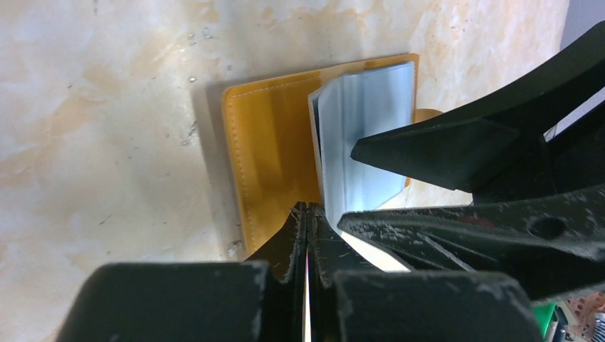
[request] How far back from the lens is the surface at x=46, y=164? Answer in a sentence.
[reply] The camera is 99 millimetres from the surface at x=46, y=164.
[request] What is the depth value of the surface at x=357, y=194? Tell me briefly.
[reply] Around 187 millimetres.
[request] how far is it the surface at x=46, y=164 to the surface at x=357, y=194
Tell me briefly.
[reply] approx 146 millimetres
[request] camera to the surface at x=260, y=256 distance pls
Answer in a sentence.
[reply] The camera is 84 millimetres from the surface at x=260, y=256.
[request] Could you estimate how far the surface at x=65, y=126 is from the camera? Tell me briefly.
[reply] About 100 millimetres from the camera.
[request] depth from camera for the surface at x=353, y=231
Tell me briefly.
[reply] 144 millimetres from the camera.
